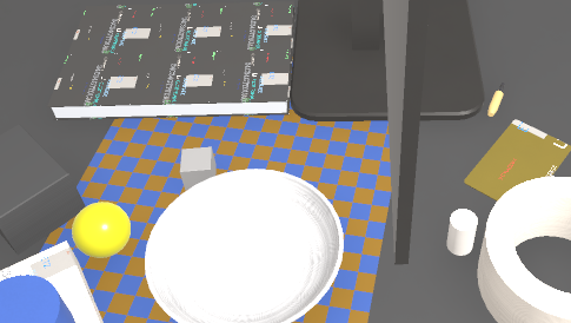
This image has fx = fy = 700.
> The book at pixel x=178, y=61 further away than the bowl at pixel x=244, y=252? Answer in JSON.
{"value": true}
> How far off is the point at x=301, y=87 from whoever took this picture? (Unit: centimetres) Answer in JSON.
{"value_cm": 61.4}
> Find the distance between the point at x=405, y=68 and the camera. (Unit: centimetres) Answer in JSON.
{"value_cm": 29.0}
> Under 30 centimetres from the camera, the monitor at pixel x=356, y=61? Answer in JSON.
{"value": false}
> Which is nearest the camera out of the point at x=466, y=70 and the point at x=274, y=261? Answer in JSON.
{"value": "point at x=274, y=261"}
